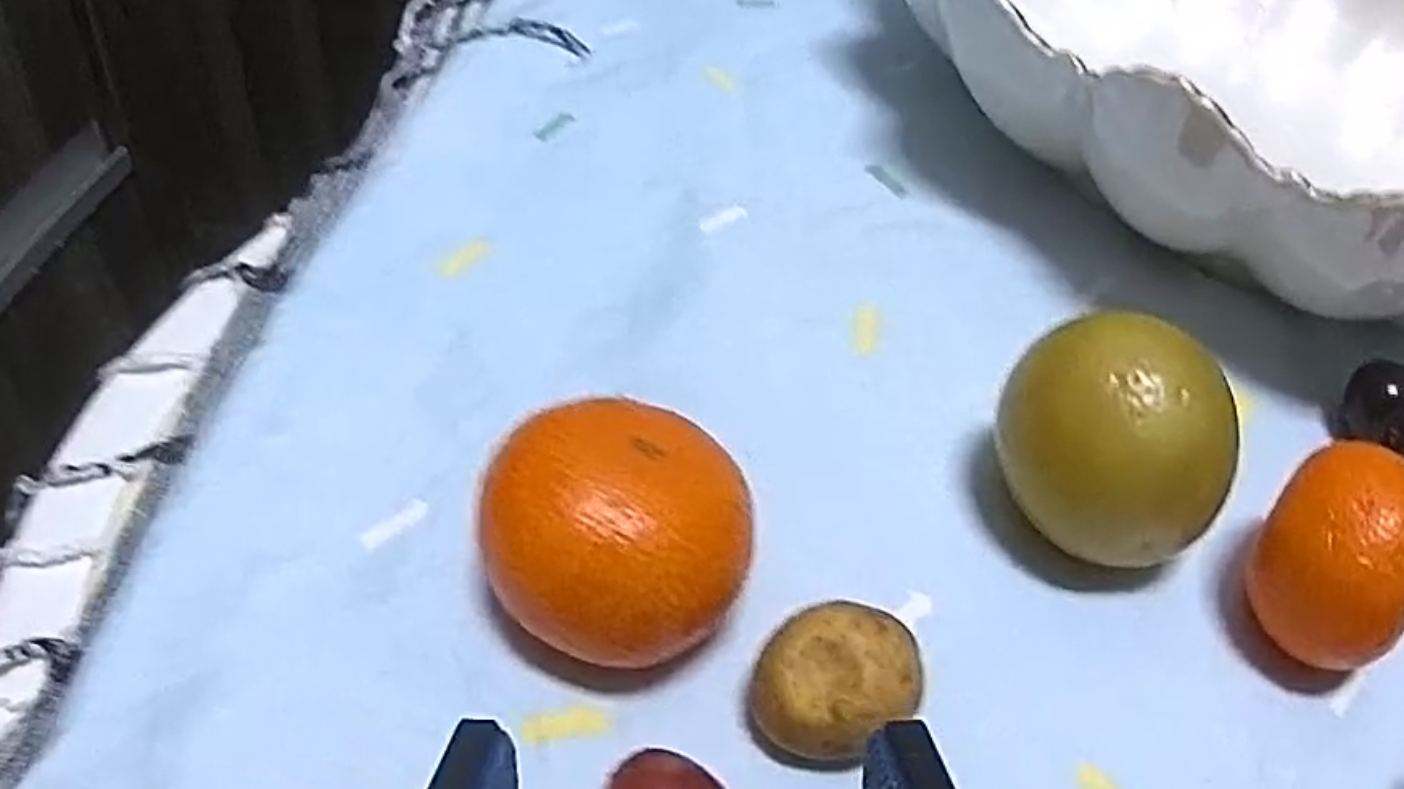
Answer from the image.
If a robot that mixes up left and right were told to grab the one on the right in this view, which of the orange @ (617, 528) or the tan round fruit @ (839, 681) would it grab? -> the orange
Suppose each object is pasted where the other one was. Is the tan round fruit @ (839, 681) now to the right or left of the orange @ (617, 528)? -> left
